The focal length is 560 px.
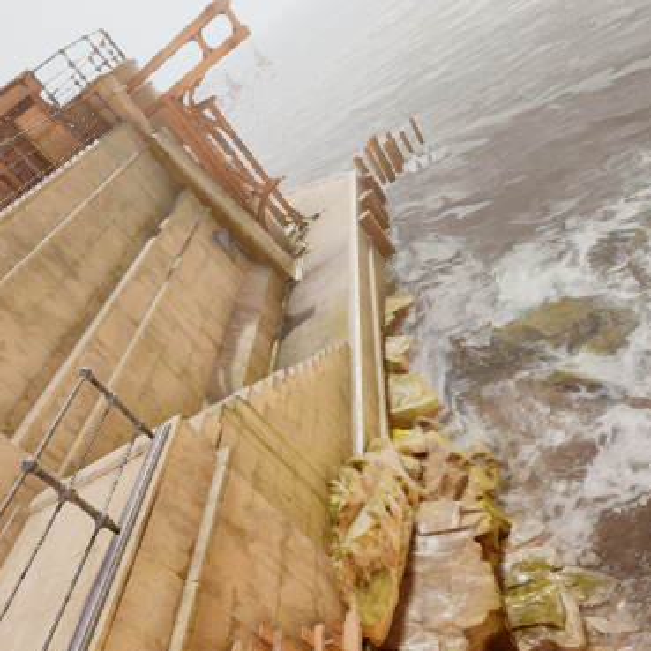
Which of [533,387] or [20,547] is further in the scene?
[533,387]

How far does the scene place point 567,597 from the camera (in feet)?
22.3

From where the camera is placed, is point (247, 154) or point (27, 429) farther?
point (247, 154)

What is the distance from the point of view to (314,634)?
226 inches

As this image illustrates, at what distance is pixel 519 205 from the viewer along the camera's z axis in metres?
17.2

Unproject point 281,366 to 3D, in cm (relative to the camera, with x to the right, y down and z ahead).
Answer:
(-103, 98, 1310)

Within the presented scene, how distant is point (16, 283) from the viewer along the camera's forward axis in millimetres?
8760

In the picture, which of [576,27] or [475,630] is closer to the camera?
[475,630]

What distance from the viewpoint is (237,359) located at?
12.4 meters

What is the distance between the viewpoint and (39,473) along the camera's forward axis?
4.11 meters

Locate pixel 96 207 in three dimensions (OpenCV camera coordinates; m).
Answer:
(-4.62, -2.34, 11.58)

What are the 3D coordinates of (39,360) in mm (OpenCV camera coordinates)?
(-4246, 548, 8358)

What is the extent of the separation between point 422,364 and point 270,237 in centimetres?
676

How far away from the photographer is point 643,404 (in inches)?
345

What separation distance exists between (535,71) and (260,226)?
51.8 feet

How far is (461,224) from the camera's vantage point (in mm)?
18555

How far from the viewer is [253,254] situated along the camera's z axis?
16.2m

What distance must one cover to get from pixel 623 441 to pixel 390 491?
3.63 metres

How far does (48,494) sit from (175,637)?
278cm

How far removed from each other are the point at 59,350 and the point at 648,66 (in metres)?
19.8

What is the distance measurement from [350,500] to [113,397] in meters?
3.84

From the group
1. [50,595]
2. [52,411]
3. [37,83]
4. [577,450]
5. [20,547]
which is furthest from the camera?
[37,83]

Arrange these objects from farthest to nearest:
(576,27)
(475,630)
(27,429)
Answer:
(576,27)
(27,429)
(475,630)
